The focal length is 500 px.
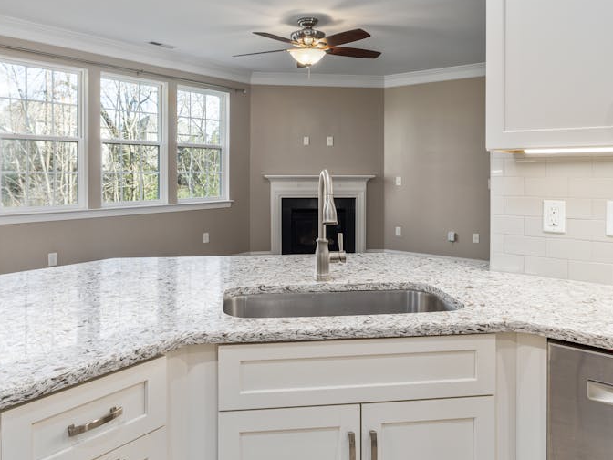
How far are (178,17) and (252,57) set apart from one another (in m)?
1.48

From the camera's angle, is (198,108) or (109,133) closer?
(109,133)

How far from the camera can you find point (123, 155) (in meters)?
5.26

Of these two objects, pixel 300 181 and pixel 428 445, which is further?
pixel 300 181

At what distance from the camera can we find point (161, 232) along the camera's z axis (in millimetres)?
5636

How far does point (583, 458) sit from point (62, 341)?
1.24m

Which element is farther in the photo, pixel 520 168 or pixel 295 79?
pixel 295 79

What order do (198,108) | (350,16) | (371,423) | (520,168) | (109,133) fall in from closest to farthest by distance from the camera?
(371,423) < (520,168) < (350,16) < (109,133) < (198,108)

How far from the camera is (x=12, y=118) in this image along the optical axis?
4.34m

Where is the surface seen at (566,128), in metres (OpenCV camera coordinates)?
(0.76, -0.30, 1.46)

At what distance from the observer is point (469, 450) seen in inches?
53.3

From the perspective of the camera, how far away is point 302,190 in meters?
6.58

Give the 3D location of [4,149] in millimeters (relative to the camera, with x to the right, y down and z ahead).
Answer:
(-2686, -727, 4329)

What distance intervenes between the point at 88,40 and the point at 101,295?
4.01 m

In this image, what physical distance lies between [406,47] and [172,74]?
262 cm

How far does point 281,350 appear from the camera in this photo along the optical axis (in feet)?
4.15

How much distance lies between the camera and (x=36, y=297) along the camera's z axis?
4.93 ft

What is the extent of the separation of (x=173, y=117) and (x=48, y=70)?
55.8 inches

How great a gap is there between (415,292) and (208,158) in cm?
487

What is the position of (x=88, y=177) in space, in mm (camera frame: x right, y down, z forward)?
(-2160, -534, 4878)

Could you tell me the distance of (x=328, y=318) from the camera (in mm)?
1355

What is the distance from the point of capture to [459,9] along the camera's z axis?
12.9ft

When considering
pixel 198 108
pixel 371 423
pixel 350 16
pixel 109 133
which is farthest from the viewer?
pixel 198 108
